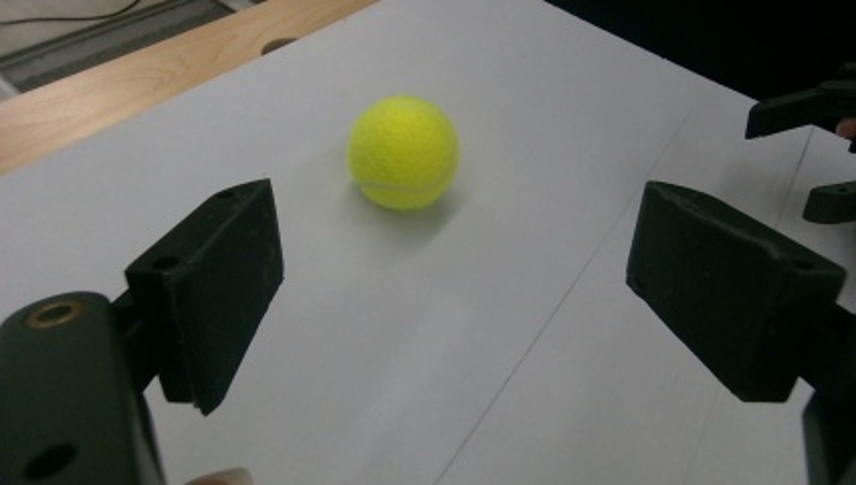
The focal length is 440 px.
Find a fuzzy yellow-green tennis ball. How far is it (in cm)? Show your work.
Position in the image: (402, 146)
Endpoints: (402, 95), (402, 209)
Apparent span = 209 - 95 = 114 px
Real span: about 6.3 cm
Depth = focal length * real span / apparent span = 440 * 6.3 / 114 = 24.3 cm
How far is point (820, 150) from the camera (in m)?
0.379
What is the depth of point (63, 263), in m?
0.229
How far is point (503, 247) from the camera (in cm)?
27.2
